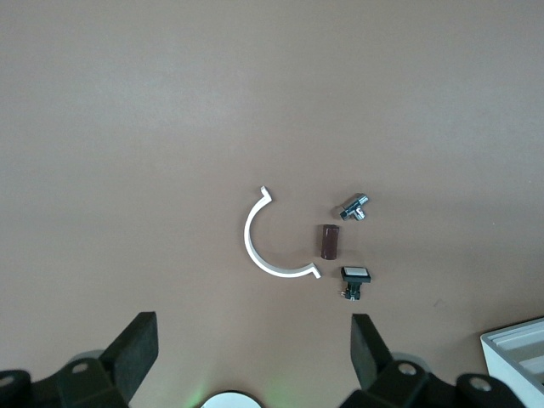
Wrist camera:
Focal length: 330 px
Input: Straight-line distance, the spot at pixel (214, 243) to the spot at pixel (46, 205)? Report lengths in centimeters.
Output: It's about 33.3 centimeters.
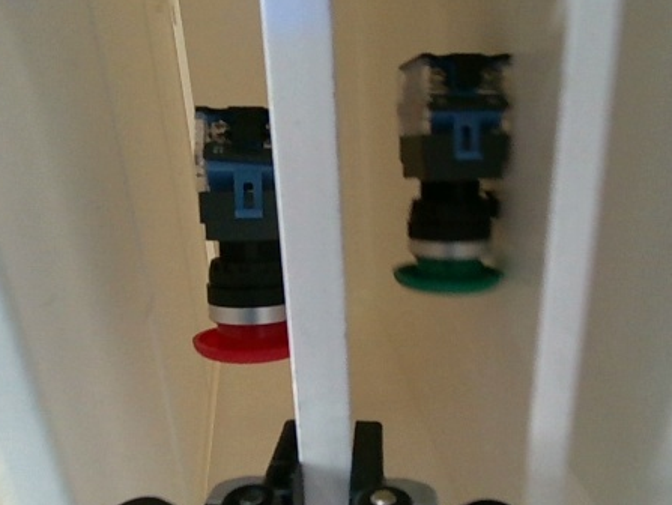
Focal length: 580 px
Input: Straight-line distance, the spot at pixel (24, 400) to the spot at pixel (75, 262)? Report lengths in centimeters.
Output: It's about 4.3 centimeters.
